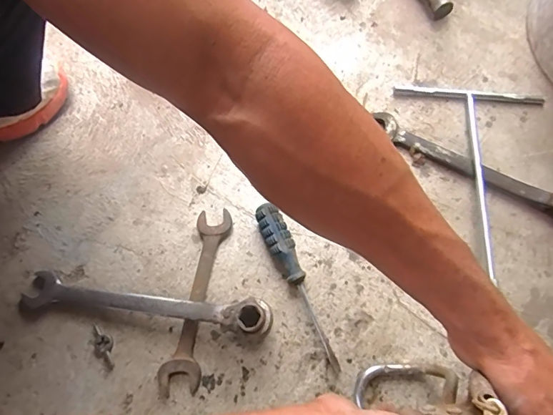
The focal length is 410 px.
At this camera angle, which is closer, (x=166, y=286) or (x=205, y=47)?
(x=205, y=47)

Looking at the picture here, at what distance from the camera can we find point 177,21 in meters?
0.207

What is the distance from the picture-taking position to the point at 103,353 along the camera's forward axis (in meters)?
0.442

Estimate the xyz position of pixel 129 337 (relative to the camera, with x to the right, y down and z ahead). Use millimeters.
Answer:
(-159, 141, 447)

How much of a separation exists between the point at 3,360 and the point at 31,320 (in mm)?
49

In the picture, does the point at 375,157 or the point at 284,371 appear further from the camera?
the point at 284,371

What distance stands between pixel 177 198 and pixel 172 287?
10.7cm

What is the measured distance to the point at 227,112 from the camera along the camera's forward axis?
0.251 metres

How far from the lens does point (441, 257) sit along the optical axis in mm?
272

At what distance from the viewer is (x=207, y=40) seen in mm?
220

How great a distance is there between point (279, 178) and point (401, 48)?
0.385 metres

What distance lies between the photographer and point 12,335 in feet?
1.497

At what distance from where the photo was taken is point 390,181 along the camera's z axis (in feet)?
0.845

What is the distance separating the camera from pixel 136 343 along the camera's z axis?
446 millimetres

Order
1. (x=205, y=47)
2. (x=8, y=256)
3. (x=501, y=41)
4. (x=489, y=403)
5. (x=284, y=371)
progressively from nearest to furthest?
(x=205, y=47) < (x=489, y=403) < (x=284, y=371) < (x=8, y=256) < (x=501, y=41)

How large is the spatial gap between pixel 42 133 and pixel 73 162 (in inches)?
2.67

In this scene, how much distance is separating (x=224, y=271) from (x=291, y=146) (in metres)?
0.252

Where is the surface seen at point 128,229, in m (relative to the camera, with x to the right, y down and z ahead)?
(-0.175, 0.026, 0.488)

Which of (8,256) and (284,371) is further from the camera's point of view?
(8,256)

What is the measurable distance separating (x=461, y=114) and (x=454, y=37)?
0.387 feet

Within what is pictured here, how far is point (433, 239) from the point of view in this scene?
0.271m

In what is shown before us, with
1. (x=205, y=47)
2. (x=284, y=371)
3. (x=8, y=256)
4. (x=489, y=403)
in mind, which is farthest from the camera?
(x=8, y=256)

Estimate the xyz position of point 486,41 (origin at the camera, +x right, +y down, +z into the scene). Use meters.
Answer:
(0.282, -0.222, 0.554)
